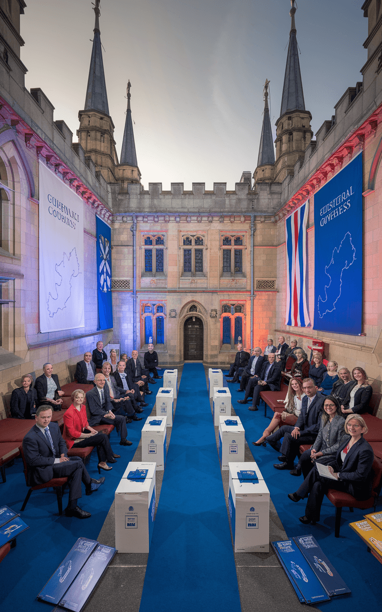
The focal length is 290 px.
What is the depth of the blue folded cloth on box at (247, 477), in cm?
363.4
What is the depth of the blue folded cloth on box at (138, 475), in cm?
359.4
